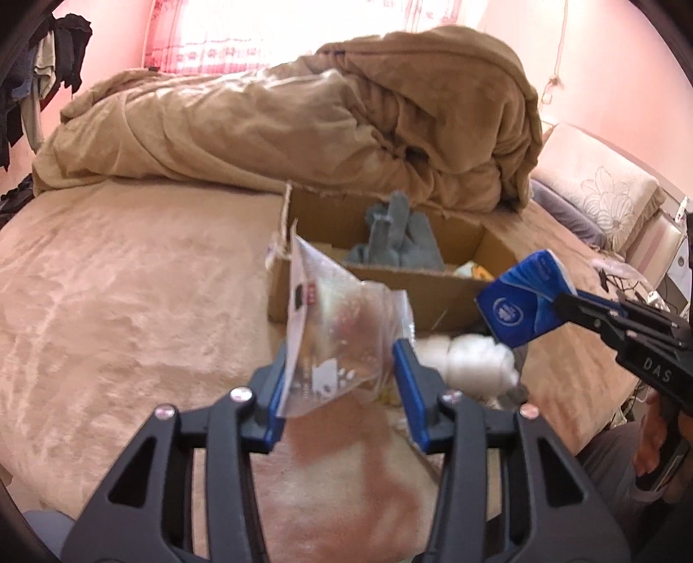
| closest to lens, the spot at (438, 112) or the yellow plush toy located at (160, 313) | not visible |
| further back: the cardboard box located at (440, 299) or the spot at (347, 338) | the cardboard box located at (440, 299) |
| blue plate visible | no |
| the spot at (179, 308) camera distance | 0.186 m |
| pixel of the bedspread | (130, 303) |
